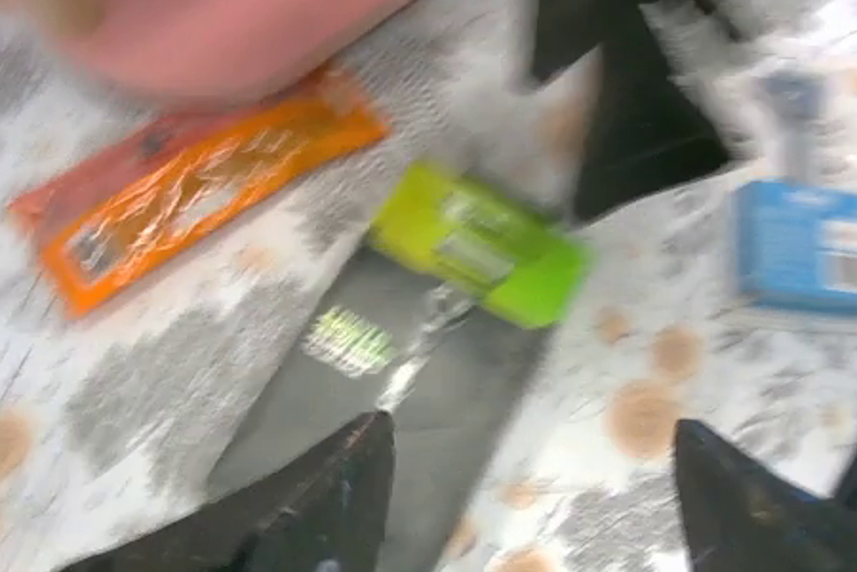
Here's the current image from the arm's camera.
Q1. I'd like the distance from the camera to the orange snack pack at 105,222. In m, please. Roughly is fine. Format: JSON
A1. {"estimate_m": 0.35}

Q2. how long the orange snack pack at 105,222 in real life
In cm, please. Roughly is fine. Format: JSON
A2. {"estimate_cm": 18}

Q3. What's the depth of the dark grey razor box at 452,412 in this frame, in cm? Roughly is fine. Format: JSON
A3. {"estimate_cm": 32}

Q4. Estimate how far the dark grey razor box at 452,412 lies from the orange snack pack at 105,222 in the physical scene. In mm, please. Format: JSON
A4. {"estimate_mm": 191}

